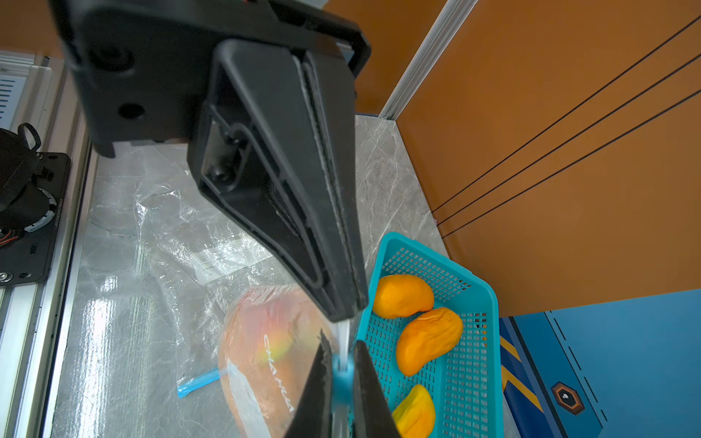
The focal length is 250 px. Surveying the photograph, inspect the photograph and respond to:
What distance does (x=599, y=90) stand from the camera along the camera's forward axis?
38.1 cm

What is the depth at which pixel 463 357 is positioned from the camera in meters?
0.465

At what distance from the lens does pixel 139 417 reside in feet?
1.032

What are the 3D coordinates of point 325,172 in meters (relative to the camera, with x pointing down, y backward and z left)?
(-0.012, -0.077, 0.005)

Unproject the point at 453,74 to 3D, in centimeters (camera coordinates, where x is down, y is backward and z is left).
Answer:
(-32.3, -61.0, -27.4)

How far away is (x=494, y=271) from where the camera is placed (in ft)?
1.790

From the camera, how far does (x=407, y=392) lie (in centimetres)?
44.2

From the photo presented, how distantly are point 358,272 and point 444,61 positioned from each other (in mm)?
720

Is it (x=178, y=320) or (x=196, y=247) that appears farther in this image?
(x=196, y=247)

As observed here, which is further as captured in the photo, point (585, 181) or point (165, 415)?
point (585, 181)

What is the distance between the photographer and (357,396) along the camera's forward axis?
7.1cm

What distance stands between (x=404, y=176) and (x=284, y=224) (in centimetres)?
62.7

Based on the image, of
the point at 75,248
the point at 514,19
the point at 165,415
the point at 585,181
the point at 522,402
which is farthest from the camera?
the point at 522,402

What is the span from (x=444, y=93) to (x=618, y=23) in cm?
31.4

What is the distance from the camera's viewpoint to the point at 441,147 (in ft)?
2.150

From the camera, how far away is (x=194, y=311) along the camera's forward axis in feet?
1.251

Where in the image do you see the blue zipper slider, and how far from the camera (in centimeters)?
(343, 379), 8.0 centimeters

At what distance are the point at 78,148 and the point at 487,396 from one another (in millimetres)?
785
